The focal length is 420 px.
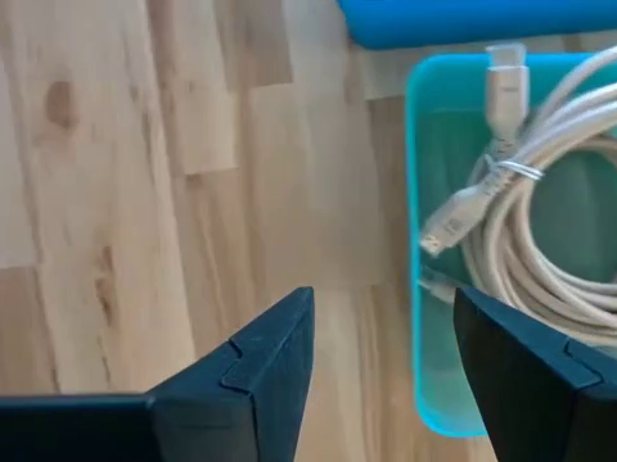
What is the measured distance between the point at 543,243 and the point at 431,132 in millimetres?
101

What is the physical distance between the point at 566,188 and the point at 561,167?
14 mm

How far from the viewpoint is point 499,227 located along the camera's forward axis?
0.649ft

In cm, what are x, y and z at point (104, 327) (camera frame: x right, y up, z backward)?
(-13.2, -6.3, -28.5)

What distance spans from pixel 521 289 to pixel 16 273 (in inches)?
12.40

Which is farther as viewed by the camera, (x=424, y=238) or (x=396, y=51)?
(x=396, y=51)

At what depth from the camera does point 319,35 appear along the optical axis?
0.275 metres

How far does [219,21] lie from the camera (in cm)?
28.2

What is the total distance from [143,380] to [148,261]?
0.078 meters

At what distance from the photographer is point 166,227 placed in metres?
0.282

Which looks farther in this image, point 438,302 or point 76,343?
point 76,343

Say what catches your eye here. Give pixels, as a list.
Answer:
- coiled white cable [600, 218]

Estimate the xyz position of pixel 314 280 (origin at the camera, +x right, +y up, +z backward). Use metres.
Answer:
(0.004, -0.032, -0.272)

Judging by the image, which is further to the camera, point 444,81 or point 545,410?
point 444,81

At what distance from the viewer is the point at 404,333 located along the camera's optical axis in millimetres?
265

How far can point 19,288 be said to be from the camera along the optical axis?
291 mm

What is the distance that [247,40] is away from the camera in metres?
0.280

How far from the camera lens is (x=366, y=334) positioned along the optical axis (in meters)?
0.268
